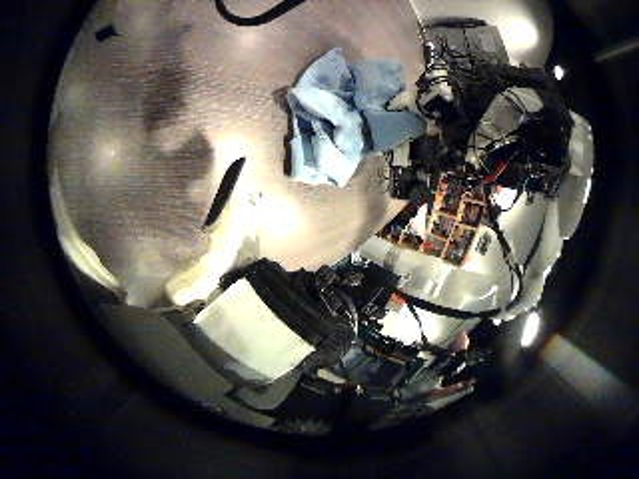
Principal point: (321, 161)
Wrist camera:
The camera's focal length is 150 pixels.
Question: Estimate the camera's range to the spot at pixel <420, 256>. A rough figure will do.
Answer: ~38 cm.

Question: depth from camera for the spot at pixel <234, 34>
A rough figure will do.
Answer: ~11 cm.

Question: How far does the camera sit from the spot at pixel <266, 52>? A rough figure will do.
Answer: ~14 cm.

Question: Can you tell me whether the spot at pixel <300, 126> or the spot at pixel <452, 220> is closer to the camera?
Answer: The spot at pixel <300, 126>.

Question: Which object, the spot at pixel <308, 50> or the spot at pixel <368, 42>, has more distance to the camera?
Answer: The spot at pixel <368, 42>.

